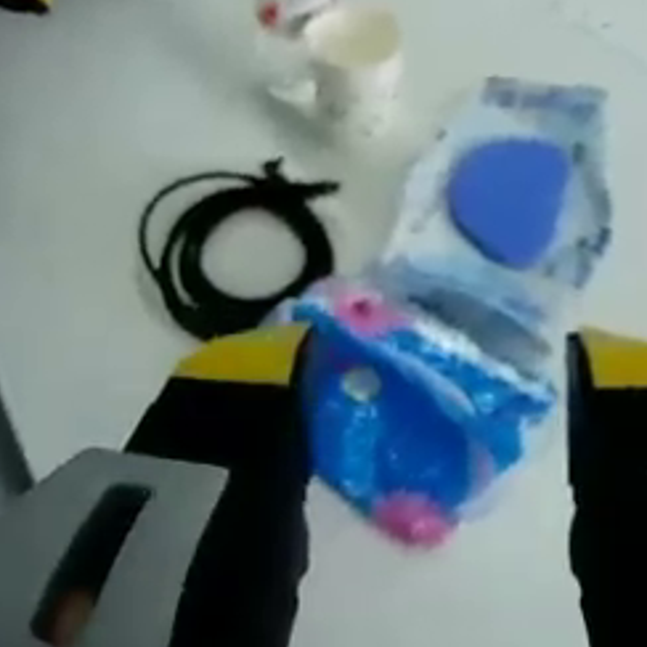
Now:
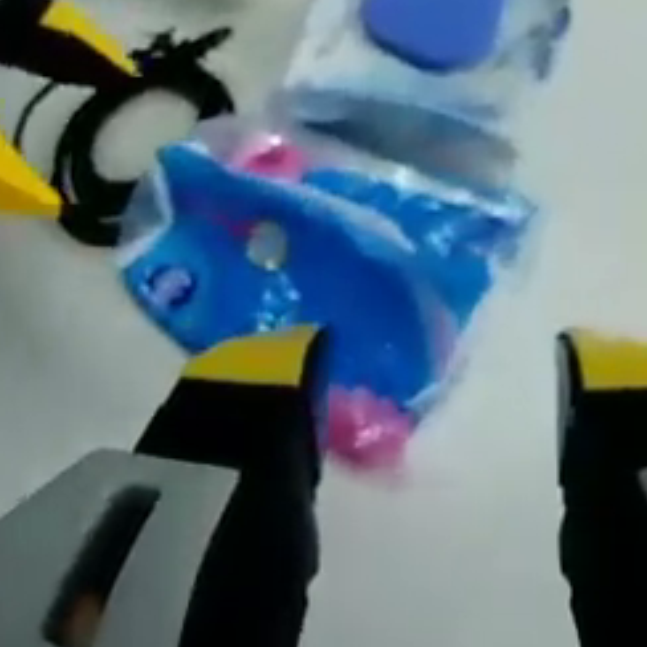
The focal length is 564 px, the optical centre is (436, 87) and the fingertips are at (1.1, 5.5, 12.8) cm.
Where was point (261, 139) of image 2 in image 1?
[358, 292]
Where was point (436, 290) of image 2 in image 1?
[484, 443]
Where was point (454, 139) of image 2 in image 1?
[507, 331]
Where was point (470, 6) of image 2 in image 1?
[533, 210]
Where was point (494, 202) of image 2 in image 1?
[529, 382]
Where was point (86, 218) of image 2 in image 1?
[196, 317]
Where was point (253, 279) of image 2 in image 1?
[345, 408]
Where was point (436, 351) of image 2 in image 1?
[475, 475]
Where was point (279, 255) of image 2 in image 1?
[370, 391]
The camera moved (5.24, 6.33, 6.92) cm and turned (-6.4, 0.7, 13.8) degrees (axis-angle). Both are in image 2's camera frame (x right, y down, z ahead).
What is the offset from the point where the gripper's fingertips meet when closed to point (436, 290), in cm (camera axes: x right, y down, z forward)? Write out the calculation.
Match in image 1: (484, 443)
Lens distortion: too large to triangulate
Estimated depth ≈ 15.3 cm
Right of the camera ≈ 0.0 cm
Down from the camera ≈ 5.8 cm
Offset = (right, down, depth) - fingertips = (0.0, 5.8, 15.3) - (1.1, 5.5, 12.8) = (-1.1, 0.3, 2.5) cm
Would the fingertips close on that exact spot? no
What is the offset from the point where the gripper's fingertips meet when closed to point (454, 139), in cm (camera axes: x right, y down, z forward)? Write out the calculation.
Match in image 1: (507, 331)
Lens distortion: too large to triangulate
Estimated depth ≈ 21.5 cm
Right of the camera = (x - centre x) × depth / focal length = (454 - 436) × 21.5 / 564 = 0.7 cm
Down from the camera = (y - centre y) × depth / focal length = (139 - 87) × 21.5 / 564 = 2.0 cm
Offset = (right, down, depth) - fingertips = (0.7, 2.0, 21.5) - (1.1, 5.5, 12.8) = (-0.4, -3.5, 8.7) cm
Would the fingertips close on that exact spot? no
